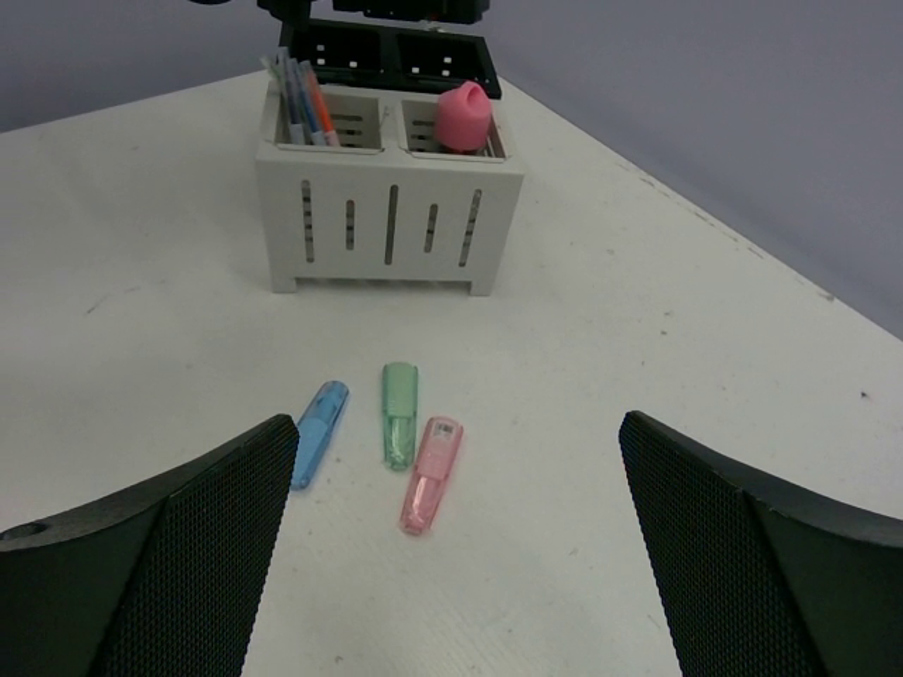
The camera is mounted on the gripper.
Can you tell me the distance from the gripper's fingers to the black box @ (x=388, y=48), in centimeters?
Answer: 44.4 centimeters.
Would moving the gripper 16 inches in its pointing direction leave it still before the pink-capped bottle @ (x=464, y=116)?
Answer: No.
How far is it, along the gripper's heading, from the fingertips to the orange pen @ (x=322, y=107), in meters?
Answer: 0.326 meters.
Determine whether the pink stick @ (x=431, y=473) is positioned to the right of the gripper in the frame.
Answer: No.
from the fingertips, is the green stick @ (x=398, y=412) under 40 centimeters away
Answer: Yes.
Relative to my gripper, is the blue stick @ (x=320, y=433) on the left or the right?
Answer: Left.
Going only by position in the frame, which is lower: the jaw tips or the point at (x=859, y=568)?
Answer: The point at (x=859, y=568).
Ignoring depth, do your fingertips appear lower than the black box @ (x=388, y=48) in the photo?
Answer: Yes.
